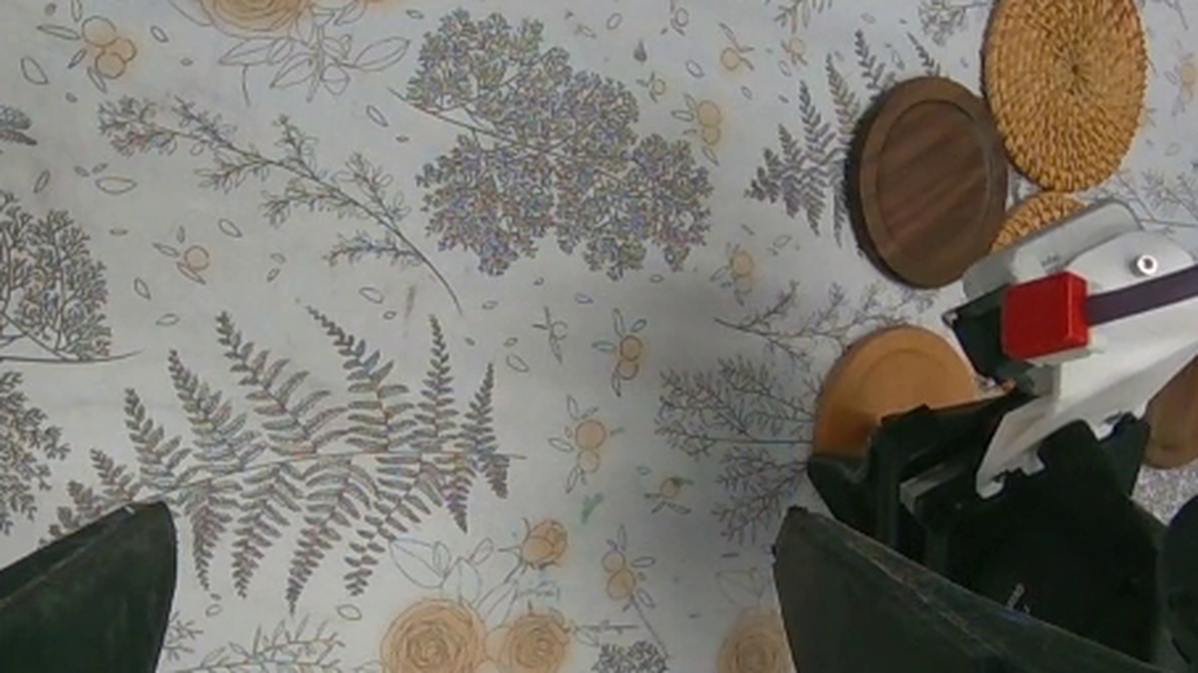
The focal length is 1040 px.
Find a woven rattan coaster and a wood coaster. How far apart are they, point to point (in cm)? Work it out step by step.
Woven rattan coaster: at (1067, 40), depth ≈ 47.0 cm
Wood coaster: at (932, 154), depth ≈ 44.1 cm
Difference in the image plane ≈ 9.6 cm
Depth difference = 47.0 - 44.1 = 2.9 cm
Straight-line distance = √(difference in the image plane² + depth difference²) = √(9.6² + 2.9²) = 10.0 cm
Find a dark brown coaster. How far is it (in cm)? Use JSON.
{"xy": [1183, 413], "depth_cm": 52.8}
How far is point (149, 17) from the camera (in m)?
0.313
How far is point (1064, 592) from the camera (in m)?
0.295
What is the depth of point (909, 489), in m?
0.314
